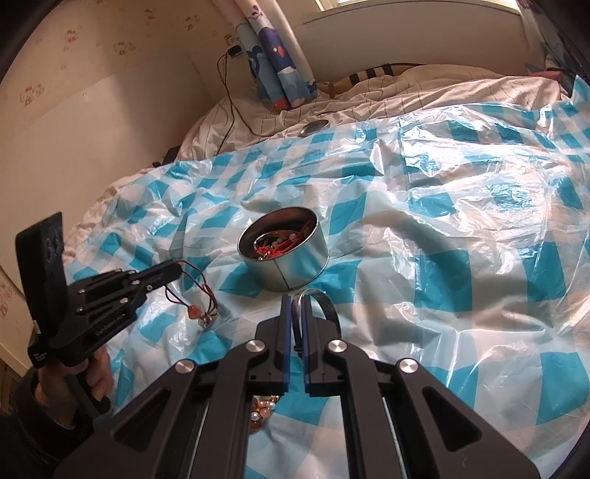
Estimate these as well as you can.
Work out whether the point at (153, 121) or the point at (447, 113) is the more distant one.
The point at (153, 121) lies farther out.
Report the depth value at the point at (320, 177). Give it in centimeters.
It's roughly 38.7 centimeters from the lens.
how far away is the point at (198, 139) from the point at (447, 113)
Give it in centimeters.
Approximately 78.7 centimeters.
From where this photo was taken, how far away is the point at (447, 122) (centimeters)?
Depth: 32.2 centimeters.
